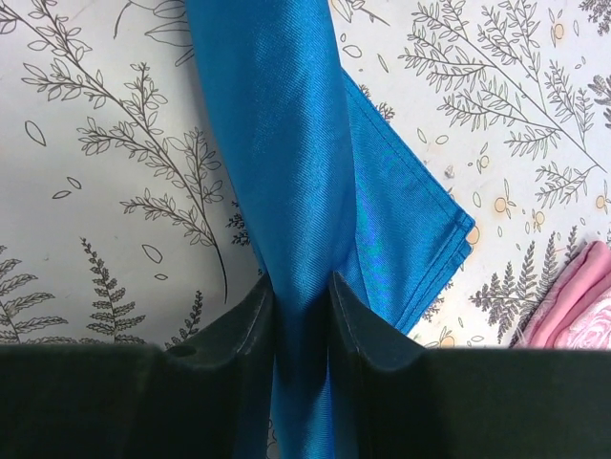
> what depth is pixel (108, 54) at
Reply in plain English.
4.7 in from the camera.
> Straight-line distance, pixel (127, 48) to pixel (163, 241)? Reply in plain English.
Around 2.6 in.
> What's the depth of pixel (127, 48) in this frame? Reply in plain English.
4.8 in.
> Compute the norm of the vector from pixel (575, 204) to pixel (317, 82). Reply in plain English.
Best guess: 7.7 in.
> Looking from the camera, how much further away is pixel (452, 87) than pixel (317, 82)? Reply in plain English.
2.4 in behind.
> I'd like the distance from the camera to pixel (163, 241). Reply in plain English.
It's about 5.3 in away.
